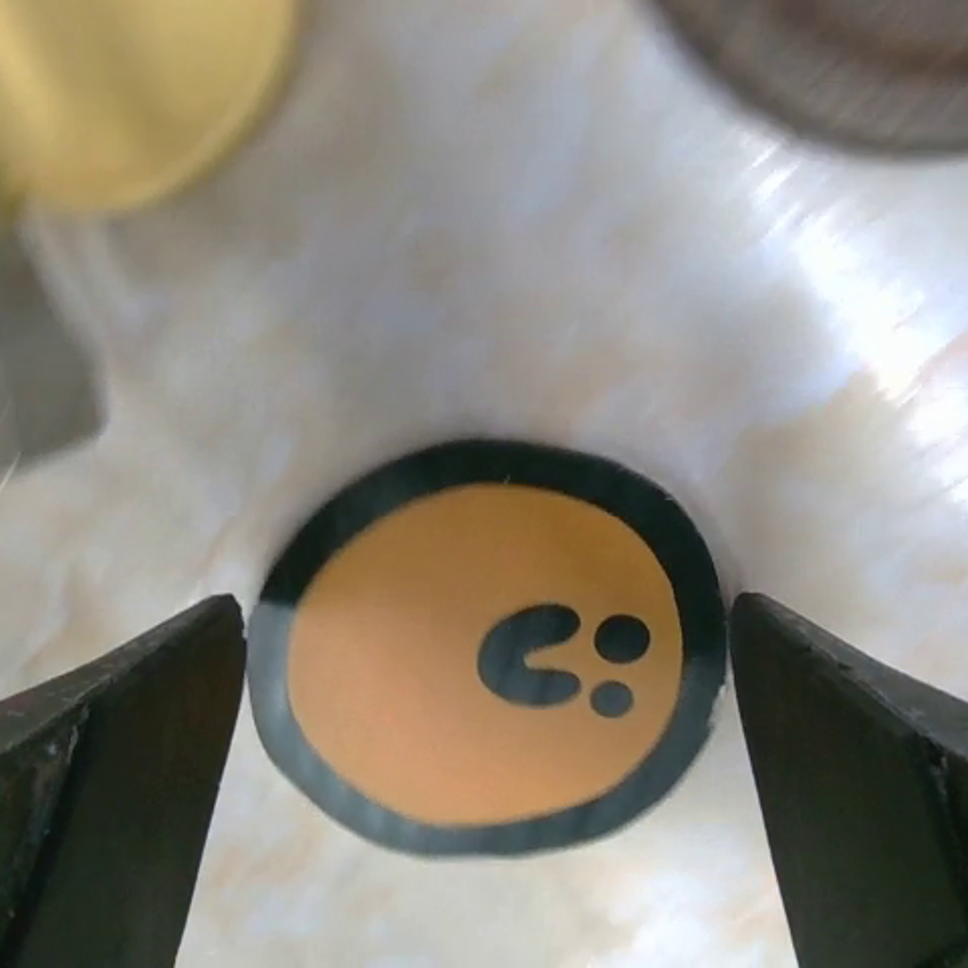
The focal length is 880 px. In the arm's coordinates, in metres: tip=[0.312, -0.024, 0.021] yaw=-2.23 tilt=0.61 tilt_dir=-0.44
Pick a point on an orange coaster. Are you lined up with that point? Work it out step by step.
Orange coaster: pixel (489, 620)
Going straight down, the gripper lands at: (493, 597)
Gap right in the image: about -0.001 m
Gap up in the image: about -0.004 m
Image right, in the arm's axes = (cos(yaw), sin(yaw)) = (cos(-2.23), sin(-2.23)) = (-0.612, -0.790)
Image up, in the arm's axes = (-sin(yaw), cos(yaw)) = (0.790, -0.612)
Move = gap right * image right + gap up * image up = -0.001 * (-0.612, -0.790) + (-0.004) * (0.790, -0.612) = (-0.003, 0.003) m
Goal = tip + move = (0.312, -0.024) + (-0.003, 0.003) = (0.309, -0.021) m
Length of the move = sqrt((-0.003)^2 + 0.003^2) = 0.004 m
Lined up (within 0.02 m)? 0.004 < 0.02, so yes
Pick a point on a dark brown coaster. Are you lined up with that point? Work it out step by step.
Dark brown coaster: pixel (892, 75)
Going straight down, the gripper lands at: (493, 597)
Gap right in the image: about 0.056 m
Gap up in the image: about 0.083 m
Image right, in the arm's axes = (cos(yaw), sin(yaw)) = (cos(-2.23), sin(-2.23)) = (-0.612, -0.790)
Image up, in the arm's axes = (-sin(yaw), cos(yaw)) = (0.790, -0.612)
Move = gap right * image right + gap up * image up = 0.056 * (-0.612, -0.790) + 0.083 * (0.790, -0.612) = (0.031, -0.095) m
Goal = tip + move = (0.312, -0.024) + (0.031, -0.095) = (0.343, -0.119) m
Length of the move = sqrt(0.031^2 + (-0.095)^2) = 0.100 m
Lined up (within 0.02 m)? 0.100 >= 0.02, so no
